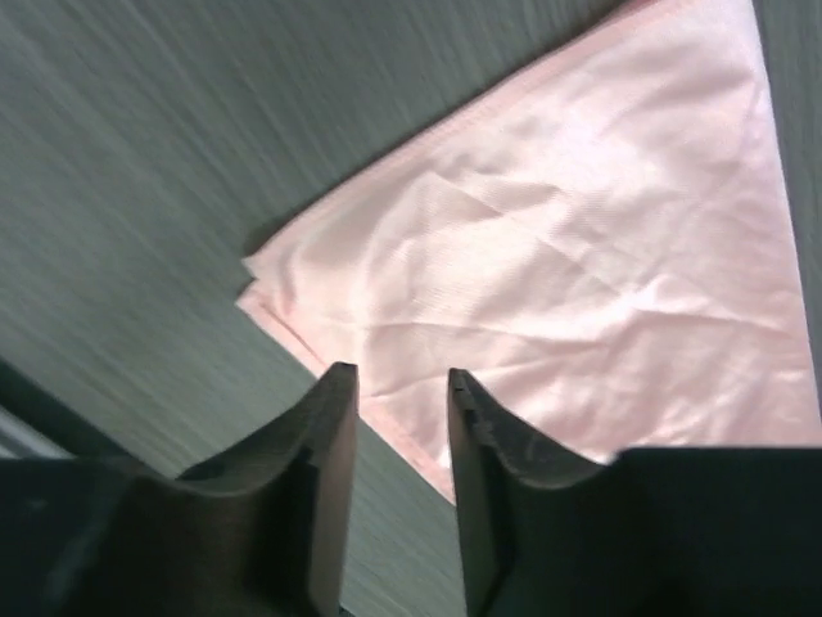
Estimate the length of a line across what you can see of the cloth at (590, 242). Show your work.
Actual size: about 28.2 cm
Endpoints: (243, 294), (789, 213)
Size in pixels = sqrt((789 - 243)^2 + (294 - 213)^2) = 552 px
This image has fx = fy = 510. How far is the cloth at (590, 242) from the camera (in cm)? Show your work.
Distance = focal length * actual size / size in pixels = 510 * 28.2 / 552 = 26.1 cm
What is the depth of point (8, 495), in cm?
3.3
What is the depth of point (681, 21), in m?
0.203
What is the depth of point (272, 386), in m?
0.251
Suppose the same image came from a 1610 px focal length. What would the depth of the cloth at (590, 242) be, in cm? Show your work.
Distance = focal length * actual size / size in pixels = 1610 * 28.2 / 552 = 82.2 cm
